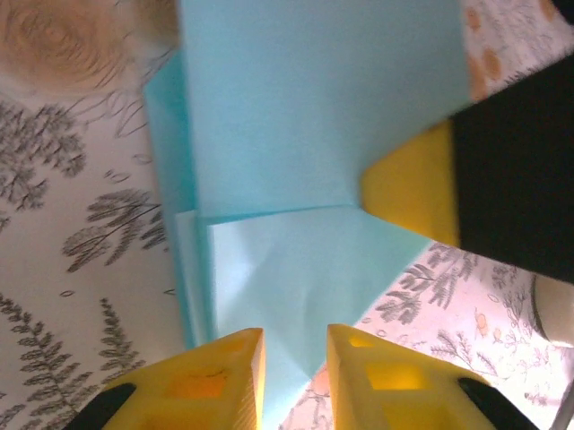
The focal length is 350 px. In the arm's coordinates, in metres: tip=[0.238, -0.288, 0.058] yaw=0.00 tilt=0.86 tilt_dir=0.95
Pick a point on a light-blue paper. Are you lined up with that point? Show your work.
Light-blue paper: pixel (283, 96)
Where the gripper would land if lowered straight down: (228, 329)
Offset right in the picture ≈ 0.002 m
Offset up in the picture ≈ 0.077 m
Picture right, in the arm's axes = (cos(yaw), sin(yaw)) = (cos(0.00), sin(0.00)) = (1.000, 0.000)
Picture up, in the arm's axes = (-sin(yaw), cos(yaw)) = (0.000, 1.000)
Move = offset right × picture right + offset up × picture up = 0.002 × (1.000, 0.000) + 0.077 × (0.000, 1.000) = (0.002, 0.077) m
Target = tip + move = (0.238, -0.288) + (0.002, 0.077) = (0.240, -0.211) m
Distance to move = √(0.002² + 0.077²) = 0.077 m
Lined up (within 0.02 m)? 0.077 ≥ 0.02, so no
